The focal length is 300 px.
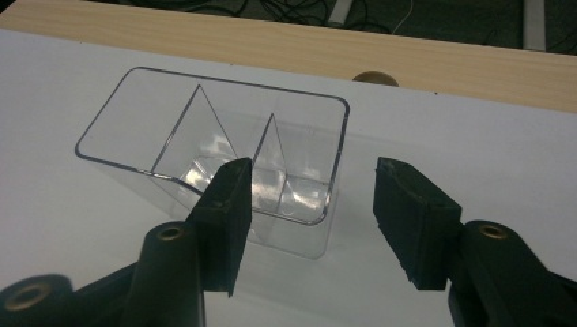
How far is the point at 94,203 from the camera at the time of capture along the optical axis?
247 millimetres

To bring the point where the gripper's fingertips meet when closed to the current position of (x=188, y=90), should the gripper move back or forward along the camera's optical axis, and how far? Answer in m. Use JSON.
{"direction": "forward", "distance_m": 0.059}

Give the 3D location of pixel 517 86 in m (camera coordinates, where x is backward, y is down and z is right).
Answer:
(-0.275, -0.072, 0.216)

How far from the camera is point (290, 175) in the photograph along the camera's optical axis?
0.236 meters

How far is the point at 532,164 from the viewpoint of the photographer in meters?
0.219

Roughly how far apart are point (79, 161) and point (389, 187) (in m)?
0.288

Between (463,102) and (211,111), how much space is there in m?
0.208

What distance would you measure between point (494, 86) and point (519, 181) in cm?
11.2

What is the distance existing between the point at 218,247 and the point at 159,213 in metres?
0.185

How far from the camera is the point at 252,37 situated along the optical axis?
1.164ft

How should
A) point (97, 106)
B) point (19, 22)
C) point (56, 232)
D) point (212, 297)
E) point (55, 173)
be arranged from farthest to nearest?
point (19, 22) > point (97, 106) > point (55, 173) > point (56, 232) > point (212, 297)

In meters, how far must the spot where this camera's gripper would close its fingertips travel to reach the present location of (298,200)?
0.115

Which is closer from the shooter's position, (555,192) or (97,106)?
(555,192)

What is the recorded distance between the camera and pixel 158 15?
0.402 m

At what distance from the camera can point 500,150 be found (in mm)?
227

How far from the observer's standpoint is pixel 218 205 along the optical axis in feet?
0.237

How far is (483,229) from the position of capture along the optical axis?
6.7 centimetres

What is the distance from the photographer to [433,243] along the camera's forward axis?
2.79 inches

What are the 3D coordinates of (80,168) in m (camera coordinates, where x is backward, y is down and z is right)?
(-0.266, 0.005, -0.187)

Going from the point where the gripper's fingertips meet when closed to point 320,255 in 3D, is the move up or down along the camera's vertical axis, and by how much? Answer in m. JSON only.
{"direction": "down", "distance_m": 0.056}

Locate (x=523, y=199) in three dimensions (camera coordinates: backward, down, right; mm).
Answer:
(-208, 26, 167)

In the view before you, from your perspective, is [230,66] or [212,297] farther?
[230,66]

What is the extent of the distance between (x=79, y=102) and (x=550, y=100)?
0.457 m

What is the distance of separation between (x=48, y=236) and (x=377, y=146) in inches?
10.90

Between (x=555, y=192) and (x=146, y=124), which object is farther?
(x=555, y=192)

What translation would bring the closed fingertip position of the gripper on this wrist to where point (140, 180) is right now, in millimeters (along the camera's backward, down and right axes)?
(-40, 2, -85)

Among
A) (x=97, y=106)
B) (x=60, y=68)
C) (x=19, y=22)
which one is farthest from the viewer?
(x=19, y=22)
